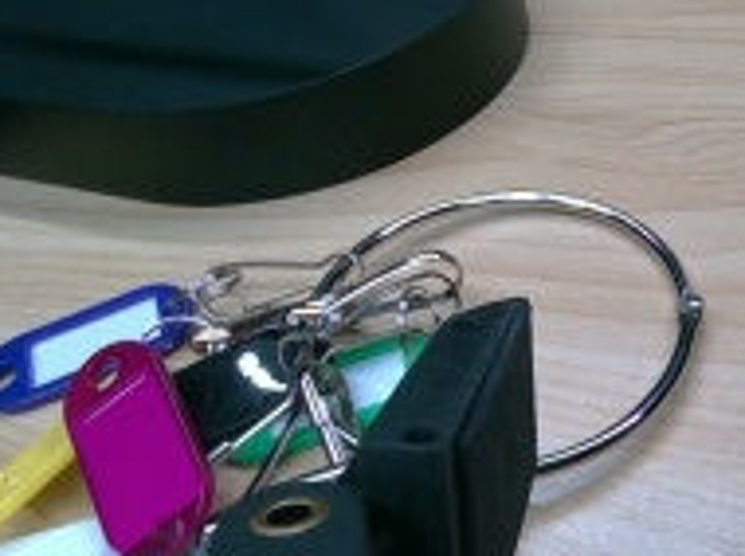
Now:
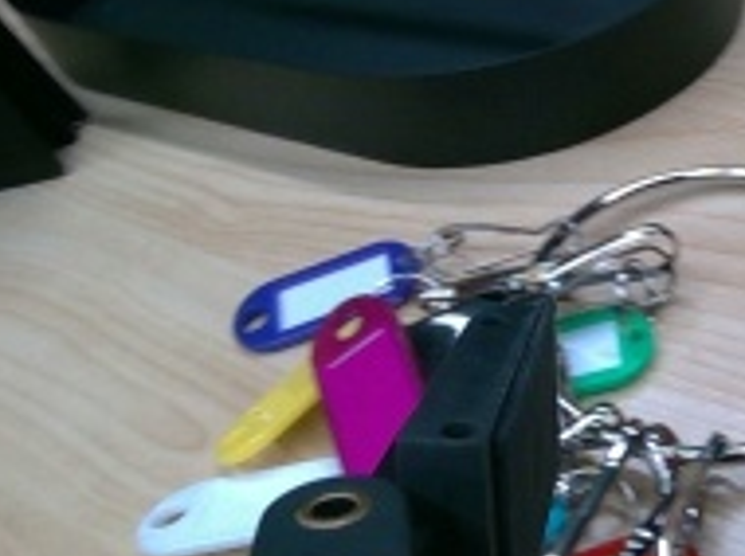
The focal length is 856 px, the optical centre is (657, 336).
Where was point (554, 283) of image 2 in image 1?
[335, 316]
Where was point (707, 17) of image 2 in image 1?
[493, 44]
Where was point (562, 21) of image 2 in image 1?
[345, 52]
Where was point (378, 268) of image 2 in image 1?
[145, 313]
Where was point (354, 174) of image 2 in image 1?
[119, 216]
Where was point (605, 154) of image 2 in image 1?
[391, 184]
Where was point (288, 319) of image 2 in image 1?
[41, 374]
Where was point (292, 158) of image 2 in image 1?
[46, 202]
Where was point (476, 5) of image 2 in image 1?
[253, 38]
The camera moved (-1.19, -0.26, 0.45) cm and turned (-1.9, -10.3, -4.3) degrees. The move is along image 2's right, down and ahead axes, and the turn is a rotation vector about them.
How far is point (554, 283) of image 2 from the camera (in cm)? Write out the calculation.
In image 1: (335, 316)
Lens distortion: small
Corrected for the turn = (335, 316) rotated by (1.9, 10.3, 4.3) degrees = (504, 272)
Shift in x = 504 - 554 = -50 px
Pixels from centre = 504 - 657 = -153 px
Depth = (focal length · move right - pixels from centre · move ahead) / shift = (856 · (-1.19) - (-153) · 0.45) / (-50) = (-1018.64 - (-68.85)) / (-50) = -949.79 / (-50) = 19.0 cm
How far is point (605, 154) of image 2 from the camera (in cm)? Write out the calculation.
In image 1: (391, 184)
Lens distortion: small
Corrected for the turn = (391, 184) rotated by (1.9, 10.3, 4.3) degrees = (564, 147)
Shift in x = 564 - 605 = -41 px
Pixels from centre = 564 - 657 = -93 px
Depth = (focal length · move right - pixels from centre · move ahead) / shift = (856 · (-1.19) - (-93) · 0.45) / (-41) = (-1018.64 - (-41.85)) / (-41) = -976.79 / (-41) = 23.8 cm
